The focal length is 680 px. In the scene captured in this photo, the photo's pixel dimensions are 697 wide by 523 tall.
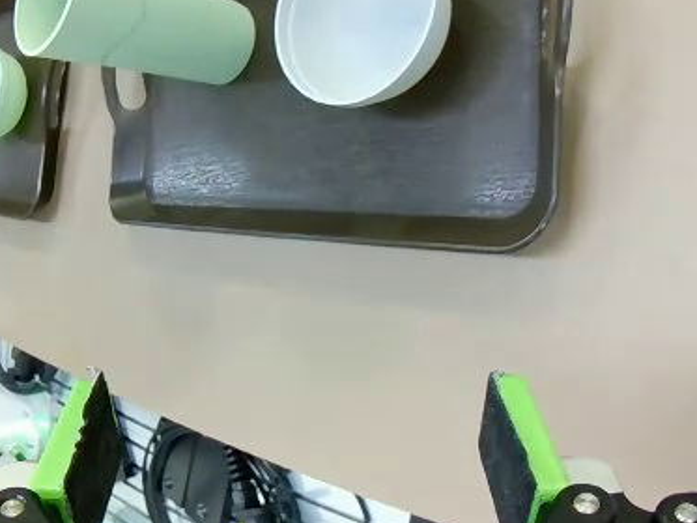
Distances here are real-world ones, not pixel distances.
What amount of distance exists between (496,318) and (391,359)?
0.245 ft

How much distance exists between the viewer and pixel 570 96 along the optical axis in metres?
0.345

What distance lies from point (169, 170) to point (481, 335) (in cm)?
30.1

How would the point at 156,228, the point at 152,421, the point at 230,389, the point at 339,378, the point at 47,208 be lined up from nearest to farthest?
the point at 339,378
the point at 230,389
the point at 156,228
the point at 47,208
the point at 152,421

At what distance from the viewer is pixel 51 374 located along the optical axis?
94.0cm

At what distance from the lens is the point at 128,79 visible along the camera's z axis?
0.592 meters

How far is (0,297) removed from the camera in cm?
75.9

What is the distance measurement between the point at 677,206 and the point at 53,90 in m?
0.626

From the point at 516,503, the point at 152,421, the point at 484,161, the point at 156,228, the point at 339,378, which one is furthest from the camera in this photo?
the point at 152,421

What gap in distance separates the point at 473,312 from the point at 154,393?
0.308m

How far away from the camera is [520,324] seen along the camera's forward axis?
36.3 cm

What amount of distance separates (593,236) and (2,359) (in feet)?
3.212

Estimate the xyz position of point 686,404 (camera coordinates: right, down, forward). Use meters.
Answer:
(0.168, 0.073, 0.306)

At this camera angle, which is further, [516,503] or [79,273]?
[79,273]

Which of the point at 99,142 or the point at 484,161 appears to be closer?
the point at 484,161

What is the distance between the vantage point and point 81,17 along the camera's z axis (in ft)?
1.188

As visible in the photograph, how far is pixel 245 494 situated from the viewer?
0.659 m

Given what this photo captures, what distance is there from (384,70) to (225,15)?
134 millimetres

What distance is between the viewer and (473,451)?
14.90 inches

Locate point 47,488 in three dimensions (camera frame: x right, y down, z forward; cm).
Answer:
(-4.8, 3.8, 10.0)

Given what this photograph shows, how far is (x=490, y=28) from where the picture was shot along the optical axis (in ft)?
1.210

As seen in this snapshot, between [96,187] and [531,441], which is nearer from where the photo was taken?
[531,441]

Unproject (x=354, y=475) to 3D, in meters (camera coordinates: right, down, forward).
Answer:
(0.005, 0.139, 0.430)
